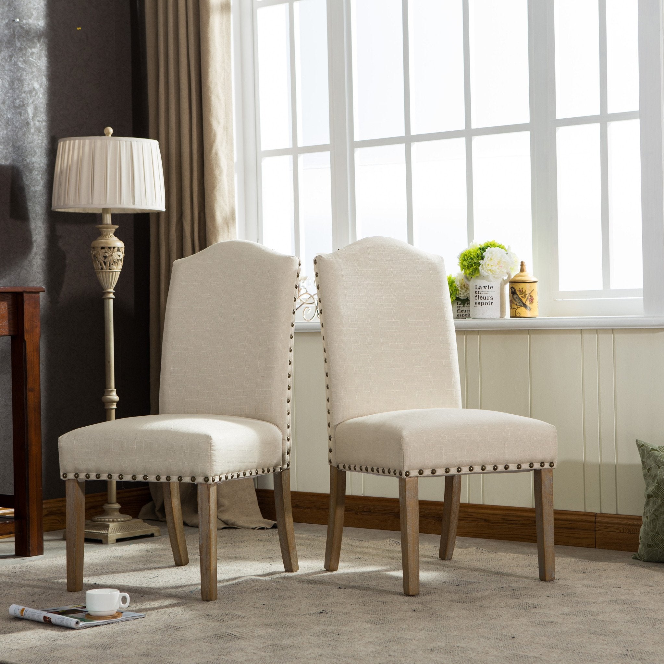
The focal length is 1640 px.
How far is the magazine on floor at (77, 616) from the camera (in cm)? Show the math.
Endpoints: (10, 613), (145, 615)
Physical size ≈ 31.6 cm
Size in pixels = √((145 - 10)² + (615 - 613)²) = 135 px
Depth = focal length · physical size / size in pixels = 1640 · 31.6 / 135 = 383.9 cm
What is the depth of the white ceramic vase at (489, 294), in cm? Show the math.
Endpoints: (481, 275), (480, 318)
Physical size ≈ 15.0 cm
Size in pixels = √((481 - 480)² + (318 - 275)²) = 43 px
Depth = focal length · physical size / size in pixels = 1640 · 15.0 / 43 = 572.1 cm
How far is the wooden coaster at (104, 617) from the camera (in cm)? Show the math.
Endpoints: (84, 617), (122, 614)
Physical size ≈ 8.8 cm
Size in pixels = √((122 - 84)² + (617 - 614)²) = 38 px
Depth = focal length · physical size / size in pixels = 1640 · 8.8 / 38 = 379.8 cm
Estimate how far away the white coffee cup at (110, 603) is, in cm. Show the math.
Endpoints: (85, 601), (129, 601)
Physical size ≈ 10.3 cm
Size in pixels = 129 - 85 = 44 px
Depth = focal length · physical size / size in pixels = 1640 · 10.3 / 44 = 383.9 cm
